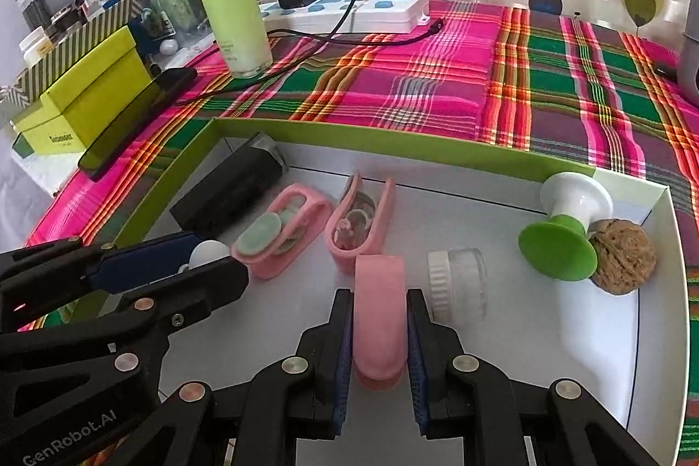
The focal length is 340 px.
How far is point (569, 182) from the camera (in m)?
0.117
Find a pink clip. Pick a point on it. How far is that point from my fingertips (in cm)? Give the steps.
Where the fingertips would meet: at (377, 308), depth ≈ 12.9 cm
Pink clip: at (376, 222), depth ≈ 13.8 cm
Forward = object depth - fingertip depth = 13.8 - 12.9 = 0.9 cm
Right of the fingertips ≈ -0.1 cm
Down from the fingertips ≈ -3.4 cm
Straight-line distance = √(forward² + right² + down²) = √(0.9² + (-0.1)² + (-3.4)²) = 3.5 cm
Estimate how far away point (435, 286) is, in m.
0.112
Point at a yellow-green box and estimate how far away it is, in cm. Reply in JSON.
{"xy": [102, 67], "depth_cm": 28.0}
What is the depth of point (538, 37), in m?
0.267
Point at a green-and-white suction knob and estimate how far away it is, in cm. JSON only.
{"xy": [558, 249], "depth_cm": 11.0}
